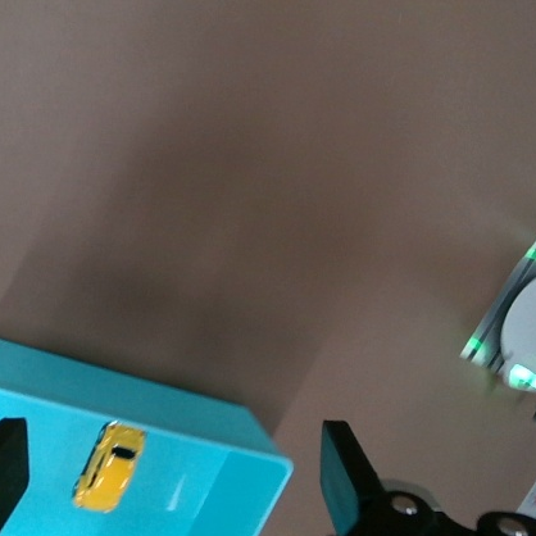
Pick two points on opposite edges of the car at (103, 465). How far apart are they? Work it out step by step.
True size ≈ 4.8 cm
Opposite edges: (89, 458), (131, 478)
Apparent size = √((131 − 89)² + (478 − 458)²) = 47 px
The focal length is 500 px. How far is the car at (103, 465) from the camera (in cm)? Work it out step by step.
Distance = focal length × true size / apparent size = 500 × 4.8 / 47 = 51.1 cm
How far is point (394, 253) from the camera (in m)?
0.56
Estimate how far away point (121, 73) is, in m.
0.44
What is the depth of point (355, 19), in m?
0.48
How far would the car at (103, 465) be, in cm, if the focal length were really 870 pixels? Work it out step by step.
Distance = focal length × true size / apparent size = 870 × 4.8 / 47 = 88.9 cm
